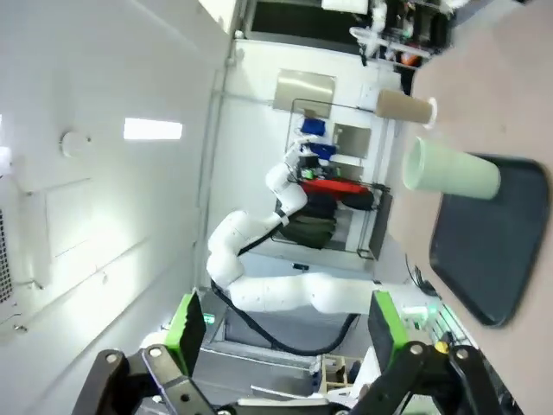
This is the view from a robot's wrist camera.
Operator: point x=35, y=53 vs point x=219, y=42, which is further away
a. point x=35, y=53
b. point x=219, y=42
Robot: b
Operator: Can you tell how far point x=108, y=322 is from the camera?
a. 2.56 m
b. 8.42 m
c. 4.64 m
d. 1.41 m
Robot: a
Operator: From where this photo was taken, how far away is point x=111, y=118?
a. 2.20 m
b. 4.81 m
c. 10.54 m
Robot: a
